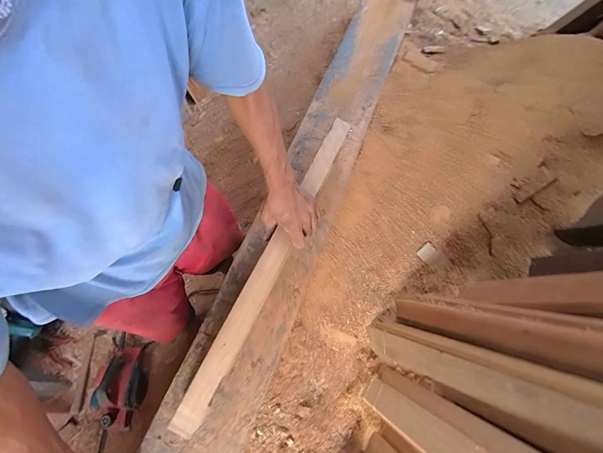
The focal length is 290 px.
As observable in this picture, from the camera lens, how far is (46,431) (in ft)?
1.232

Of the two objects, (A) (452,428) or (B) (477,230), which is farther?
(B) (477,230)

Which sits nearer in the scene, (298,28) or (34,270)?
(34,270)

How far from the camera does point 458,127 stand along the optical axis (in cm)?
78.0

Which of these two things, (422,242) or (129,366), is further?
(129,366)

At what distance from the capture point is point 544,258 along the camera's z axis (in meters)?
0.713

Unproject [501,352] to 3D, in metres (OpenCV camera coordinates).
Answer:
(0.352, 0.222, 0.504)

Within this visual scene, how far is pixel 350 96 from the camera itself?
2.672 feet

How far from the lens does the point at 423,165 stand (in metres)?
0.779

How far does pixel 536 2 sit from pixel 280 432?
250.3cm

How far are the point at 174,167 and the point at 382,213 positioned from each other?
1.830 ft

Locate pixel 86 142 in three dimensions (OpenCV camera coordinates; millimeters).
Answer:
(-178, -69, 240)

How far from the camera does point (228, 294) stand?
0.615 m

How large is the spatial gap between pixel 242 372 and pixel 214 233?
1.140 feet

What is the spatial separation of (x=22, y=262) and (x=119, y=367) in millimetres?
961

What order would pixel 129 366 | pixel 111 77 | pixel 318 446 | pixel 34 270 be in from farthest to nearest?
1. pixel 129 366
2. pixel 318 446
3. pixel 34 270
4. pixel 111 77

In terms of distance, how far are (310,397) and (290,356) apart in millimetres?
119

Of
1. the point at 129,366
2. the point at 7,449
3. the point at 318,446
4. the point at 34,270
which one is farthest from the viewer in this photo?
the point at 129,366

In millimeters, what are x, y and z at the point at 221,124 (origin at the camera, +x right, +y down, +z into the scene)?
(-426, -540, 1536)

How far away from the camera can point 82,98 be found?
0.216 meters

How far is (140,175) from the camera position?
0.316 m

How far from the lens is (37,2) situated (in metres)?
0.167

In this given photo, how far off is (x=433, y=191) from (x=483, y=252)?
0.669ft
